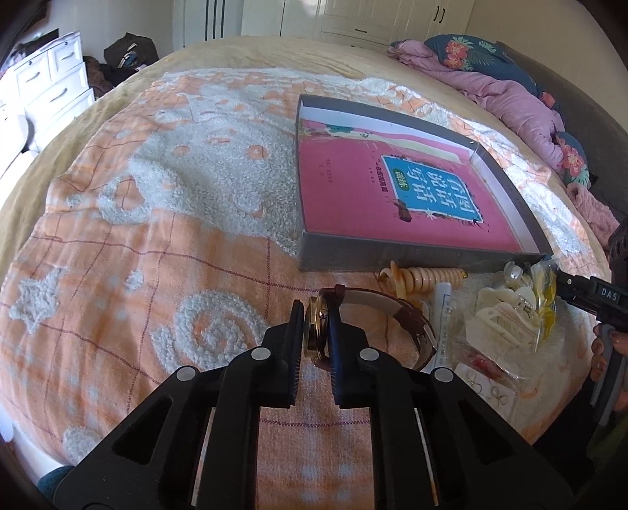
distance camera to the brown-strap wristwatch at column 397, row 314 - 139 millimeters
the shallow grey tray at column 393, row 251 depth estimate - 148 millimeters
the pink book at column 393, row 184 distance to camera - 230 millimeters
relative depth the surface at column 254, row 235 wrt the surface at column 179, row 354 - 60 millimeters
